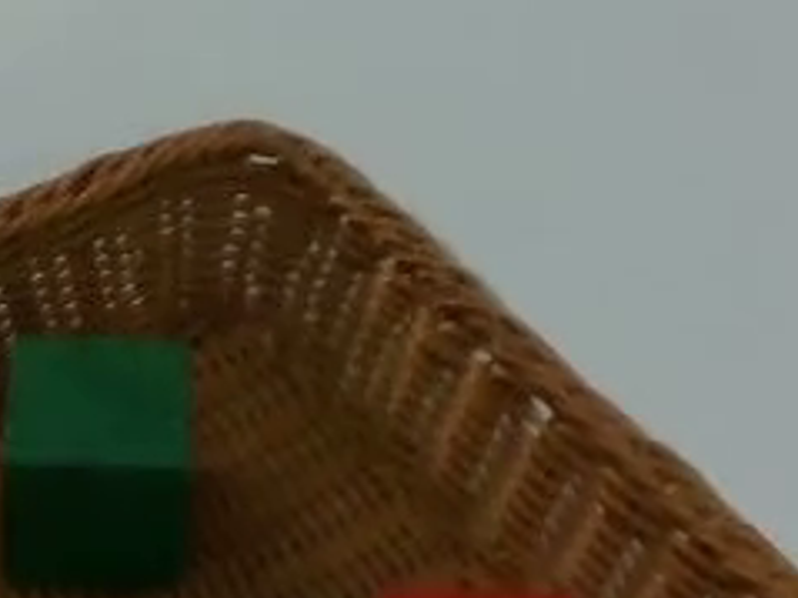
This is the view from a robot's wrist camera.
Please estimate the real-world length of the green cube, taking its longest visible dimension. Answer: Approximately 69 millimetres.
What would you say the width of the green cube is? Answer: Approximately 48 millimetres.
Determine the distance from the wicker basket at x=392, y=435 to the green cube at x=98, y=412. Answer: Approximately 102 millimetres.
